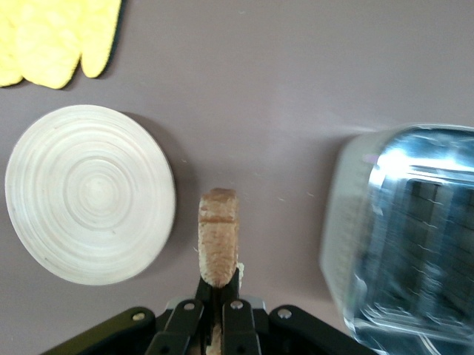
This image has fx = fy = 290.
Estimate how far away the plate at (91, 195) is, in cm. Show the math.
True size ≈ 31.1 cm
Edge pixels: (90, 105), (90, 284)
Apparent size = 284 - 105 = 179 px
Distance = focal length * true size / apparent size = 290 * 31.1 / 179 = 50.4 cm
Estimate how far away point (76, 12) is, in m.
0.469
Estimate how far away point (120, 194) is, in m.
0.496
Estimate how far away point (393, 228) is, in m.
0.285
